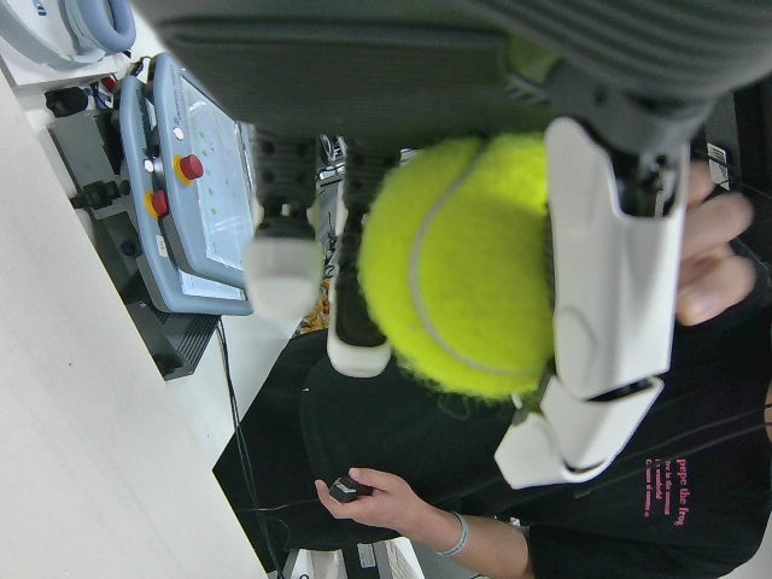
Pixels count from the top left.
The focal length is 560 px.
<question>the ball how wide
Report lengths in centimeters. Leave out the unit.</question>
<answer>3.8</answer>
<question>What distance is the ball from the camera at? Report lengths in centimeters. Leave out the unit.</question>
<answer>10.6</answer>
